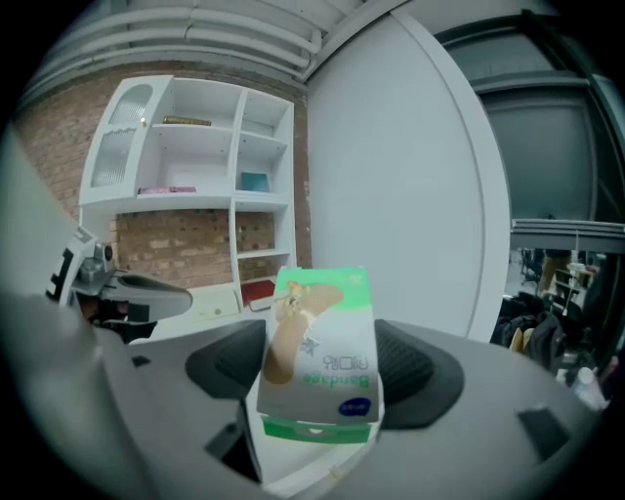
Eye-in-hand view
Which lies at a shorter distance from the camera: the point at (305, 221) or the point at (283, 314)?
Answer:
point at (283, 314)
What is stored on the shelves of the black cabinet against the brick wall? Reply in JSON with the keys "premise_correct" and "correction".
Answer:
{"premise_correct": false, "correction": "The cabinet against the brick wall is white, not black."}
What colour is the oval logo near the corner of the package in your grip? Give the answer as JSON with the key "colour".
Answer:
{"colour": "blue"}
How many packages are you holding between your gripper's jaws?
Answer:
You are holding one package between your jaws.
Estimate how far from the lens the box at (321, 353) is. (in mm)
Answer:
73
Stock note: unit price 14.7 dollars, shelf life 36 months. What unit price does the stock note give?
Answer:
The stock note gives a unit price of 14.7 dollars.
